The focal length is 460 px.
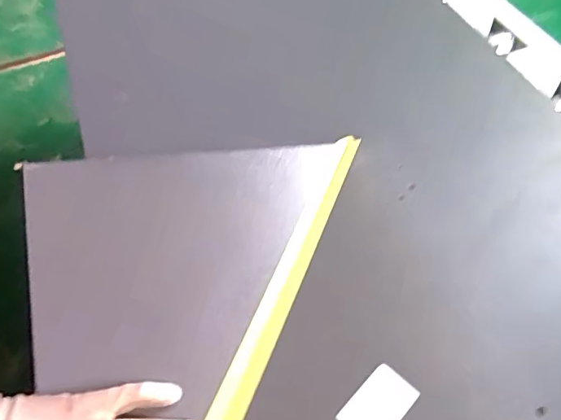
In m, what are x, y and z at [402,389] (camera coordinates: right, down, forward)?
(0.105, 0.154, 0.382)

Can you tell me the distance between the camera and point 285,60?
5.024 feet

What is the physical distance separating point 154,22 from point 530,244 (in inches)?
51.37

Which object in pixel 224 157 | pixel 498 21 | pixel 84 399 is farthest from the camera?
pixel 498 21

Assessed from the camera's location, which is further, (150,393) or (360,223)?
(360,223)

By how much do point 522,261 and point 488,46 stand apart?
0.404 metres

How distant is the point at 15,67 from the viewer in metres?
1.936

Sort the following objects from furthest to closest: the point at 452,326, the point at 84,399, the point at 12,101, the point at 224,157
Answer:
the point at 12,101 > the point at 224,157 > the point at 452,326 > the point at 84,399

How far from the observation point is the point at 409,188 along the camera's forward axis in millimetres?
523

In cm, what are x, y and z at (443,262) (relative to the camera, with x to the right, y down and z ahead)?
(17.8, 5.7, 48.8)

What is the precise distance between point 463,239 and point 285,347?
0.227 meters

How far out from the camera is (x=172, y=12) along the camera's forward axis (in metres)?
1.442

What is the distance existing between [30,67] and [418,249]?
1.873 meters

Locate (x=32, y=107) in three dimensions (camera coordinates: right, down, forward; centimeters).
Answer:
(-92.4, -38.3, 180.8)

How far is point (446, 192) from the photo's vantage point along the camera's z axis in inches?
20.38

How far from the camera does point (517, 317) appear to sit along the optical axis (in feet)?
1.437

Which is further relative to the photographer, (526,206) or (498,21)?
(498,21)

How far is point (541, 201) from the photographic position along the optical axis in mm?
515

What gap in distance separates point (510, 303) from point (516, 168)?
17.2 centimetres

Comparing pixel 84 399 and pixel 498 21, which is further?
pixel 498 21

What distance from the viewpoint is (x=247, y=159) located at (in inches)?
19.70

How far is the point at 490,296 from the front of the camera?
0.457 meters

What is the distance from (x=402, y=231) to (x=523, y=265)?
13.2 centimetres
